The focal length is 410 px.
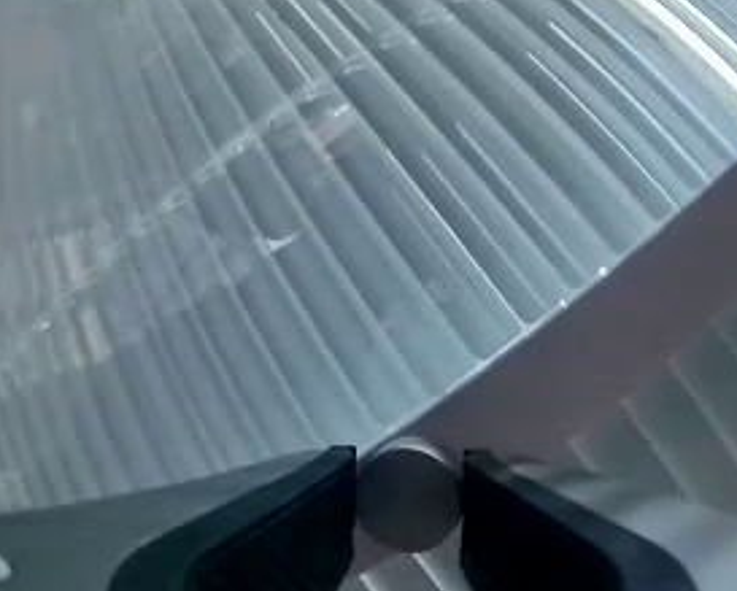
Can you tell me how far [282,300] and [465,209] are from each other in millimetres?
88

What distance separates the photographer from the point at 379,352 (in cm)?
16.3

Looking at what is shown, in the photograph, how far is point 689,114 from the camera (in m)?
0.140

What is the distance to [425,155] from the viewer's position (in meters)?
0.172

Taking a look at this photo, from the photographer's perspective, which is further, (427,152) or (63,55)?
(63,55)

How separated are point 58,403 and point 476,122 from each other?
0.884ft

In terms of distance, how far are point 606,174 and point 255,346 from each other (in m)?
0.168

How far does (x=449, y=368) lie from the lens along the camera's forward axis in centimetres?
15.4

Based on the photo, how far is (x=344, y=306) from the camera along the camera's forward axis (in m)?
0.171

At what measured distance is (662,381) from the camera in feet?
0.420

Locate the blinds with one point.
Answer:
[314, 90]

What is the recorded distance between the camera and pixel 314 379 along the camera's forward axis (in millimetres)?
169

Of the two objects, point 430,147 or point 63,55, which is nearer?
point 430,147

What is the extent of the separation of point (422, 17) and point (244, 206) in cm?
13.4

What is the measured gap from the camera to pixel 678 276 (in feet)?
0.419

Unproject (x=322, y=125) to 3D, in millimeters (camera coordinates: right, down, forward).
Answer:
(-23, -82, 188)

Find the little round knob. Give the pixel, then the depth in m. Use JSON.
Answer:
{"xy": [414, 508], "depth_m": 0.102}

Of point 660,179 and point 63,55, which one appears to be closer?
point 660,179

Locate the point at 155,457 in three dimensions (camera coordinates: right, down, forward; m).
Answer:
(-0.104, 0.079, 0.186)
